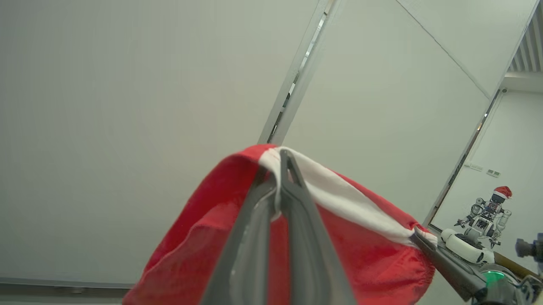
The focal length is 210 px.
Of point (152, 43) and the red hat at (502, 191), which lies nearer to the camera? point (152, 43)
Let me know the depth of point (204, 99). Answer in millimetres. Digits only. 552
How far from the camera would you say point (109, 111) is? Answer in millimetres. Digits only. 474
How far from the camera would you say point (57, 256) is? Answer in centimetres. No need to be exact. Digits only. 51
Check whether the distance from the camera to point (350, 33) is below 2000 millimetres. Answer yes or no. yes
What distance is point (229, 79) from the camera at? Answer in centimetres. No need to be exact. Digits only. 56
